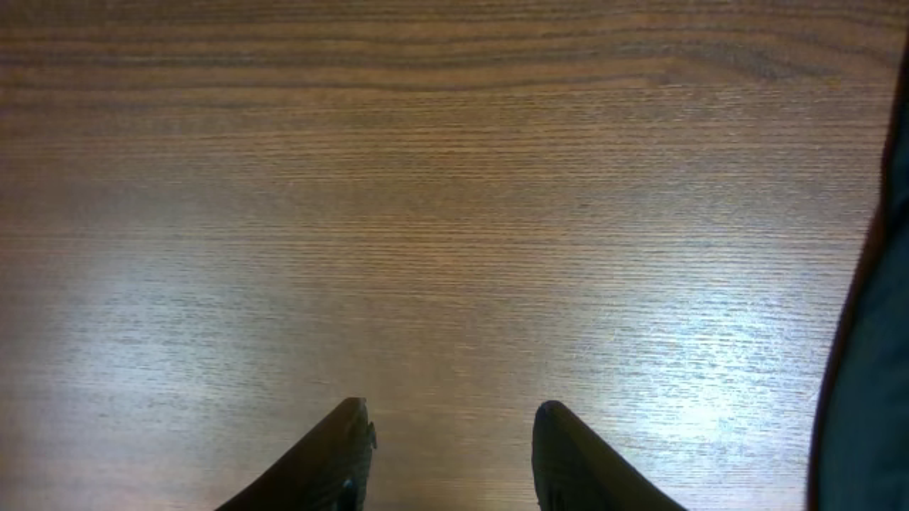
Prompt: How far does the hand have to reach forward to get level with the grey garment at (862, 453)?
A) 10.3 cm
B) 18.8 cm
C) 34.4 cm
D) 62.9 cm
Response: A)

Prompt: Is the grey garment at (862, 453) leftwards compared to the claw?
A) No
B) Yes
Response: A)

